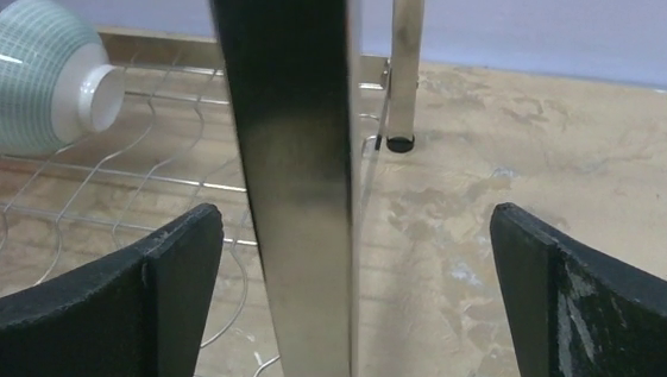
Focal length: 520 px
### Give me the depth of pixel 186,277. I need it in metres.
Its depth is about 0.122 metres.

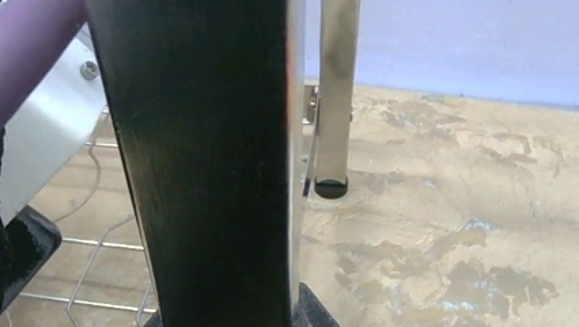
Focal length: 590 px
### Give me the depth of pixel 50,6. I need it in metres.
Its depth is about 0.064 metres.

